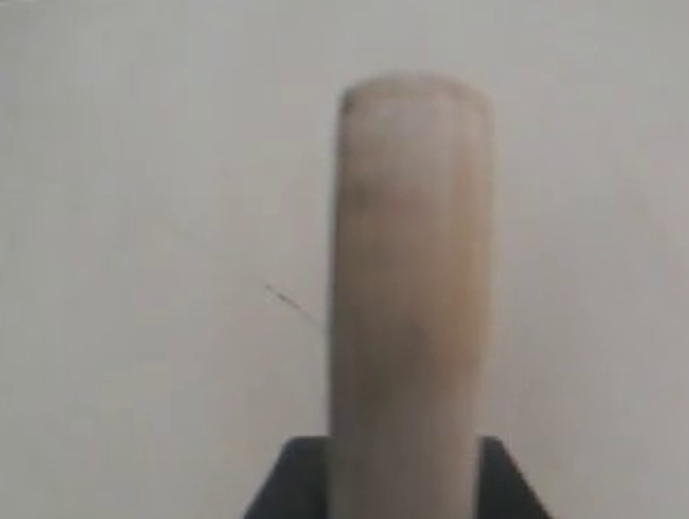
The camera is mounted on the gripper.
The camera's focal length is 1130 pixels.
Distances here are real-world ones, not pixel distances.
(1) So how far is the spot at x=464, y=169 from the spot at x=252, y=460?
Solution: Around 30.9 cm.
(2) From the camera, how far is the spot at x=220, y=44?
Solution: Around 63.6 cm.
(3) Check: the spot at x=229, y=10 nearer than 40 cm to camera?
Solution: Nope.
